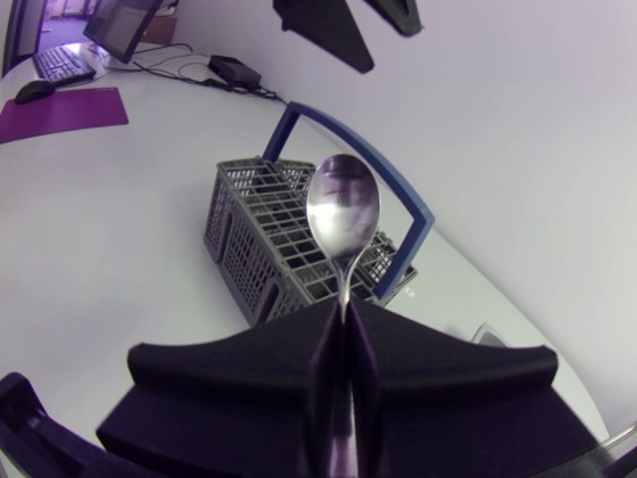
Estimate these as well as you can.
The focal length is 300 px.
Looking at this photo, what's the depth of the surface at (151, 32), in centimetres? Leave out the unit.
149.0
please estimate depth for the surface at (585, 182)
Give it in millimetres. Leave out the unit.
434
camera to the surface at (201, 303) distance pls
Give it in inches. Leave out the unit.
12.7
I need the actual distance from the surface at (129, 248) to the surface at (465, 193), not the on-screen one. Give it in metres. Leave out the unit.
0.671
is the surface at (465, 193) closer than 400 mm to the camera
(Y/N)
N.
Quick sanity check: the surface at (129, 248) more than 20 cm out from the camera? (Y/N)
Y.
